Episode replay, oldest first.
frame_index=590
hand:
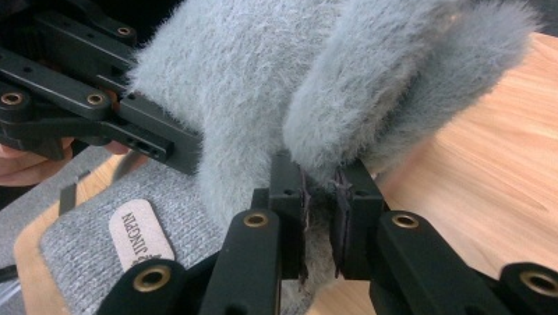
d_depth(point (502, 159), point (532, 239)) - 1.5 inches
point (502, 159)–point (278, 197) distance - 10.9 inches
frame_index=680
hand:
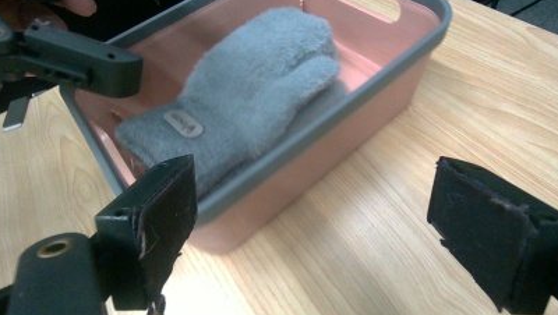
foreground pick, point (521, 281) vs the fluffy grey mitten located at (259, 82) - Point (521, 281)
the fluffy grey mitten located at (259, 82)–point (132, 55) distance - 4.8 inches
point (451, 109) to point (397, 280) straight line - 6.6 inches
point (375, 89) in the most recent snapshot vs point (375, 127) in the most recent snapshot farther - Point (375, 127) in the most recent snapshot
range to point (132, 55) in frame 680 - 5.1 inches
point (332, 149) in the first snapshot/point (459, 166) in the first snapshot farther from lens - Point (459, 166) in the first snapshot
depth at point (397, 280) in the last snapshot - 8.1 inches
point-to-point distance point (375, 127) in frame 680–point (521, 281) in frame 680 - 8.2 inches
